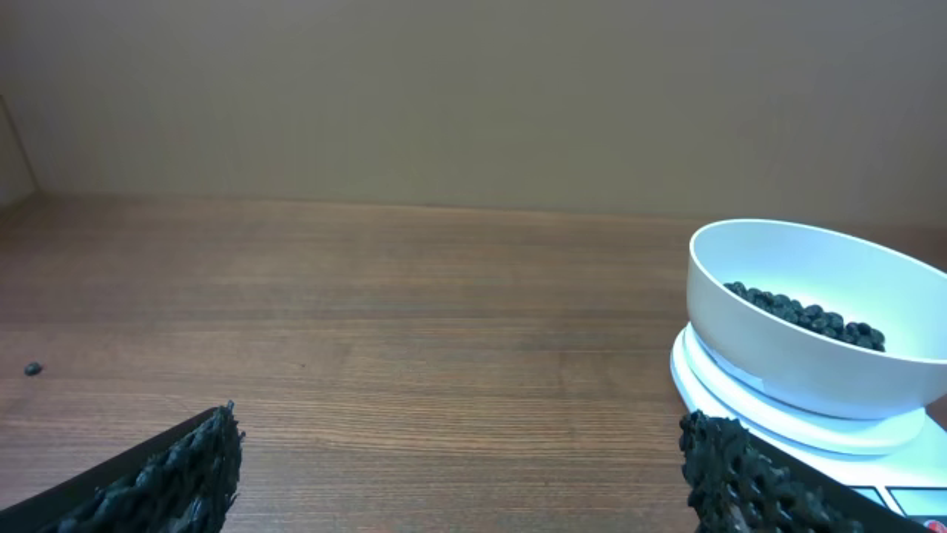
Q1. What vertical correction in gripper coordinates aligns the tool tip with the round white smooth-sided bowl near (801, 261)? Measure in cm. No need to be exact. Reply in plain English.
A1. The gripper's vertical error to the round white smooth-sided bowl near (801, 261), expressed in its own frame, is 9 centimeters down.

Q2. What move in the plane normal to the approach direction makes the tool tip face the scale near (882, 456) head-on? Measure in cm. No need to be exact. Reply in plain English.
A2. 24 centimeters to the right and 15 centimeters down, roughly.

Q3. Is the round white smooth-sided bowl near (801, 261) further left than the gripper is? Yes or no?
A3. No

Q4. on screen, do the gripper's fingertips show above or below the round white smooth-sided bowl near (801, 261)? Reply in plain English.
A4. In the shot, the gripper's fingertips are below the round white smooth-sided bowl near (801, 261).

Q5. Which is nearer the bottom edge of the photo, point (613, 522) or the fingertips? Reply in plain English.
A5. Point (613, 522) is nearer the bottom of the photo than the fingertips.

